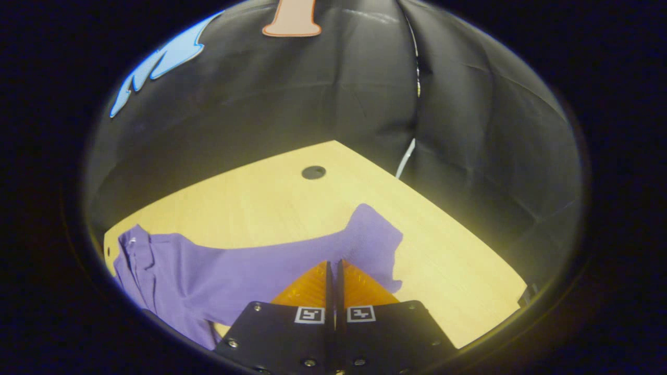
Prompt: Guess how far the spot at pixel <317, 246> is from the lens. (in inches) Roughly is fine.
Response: approximately 8 inches

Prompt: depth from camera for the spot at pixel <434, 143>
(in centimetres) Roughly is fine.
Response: approximately 45 centimetres

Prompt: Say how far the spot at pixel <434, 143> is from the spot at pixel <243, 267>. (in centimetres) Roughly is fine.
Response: approximately 60 centimetres

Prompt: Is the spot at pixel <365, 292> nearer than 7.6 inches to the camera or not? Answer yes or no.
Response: yes

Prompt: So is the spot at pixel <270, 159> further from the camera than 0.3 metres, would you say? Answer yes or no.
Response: yes

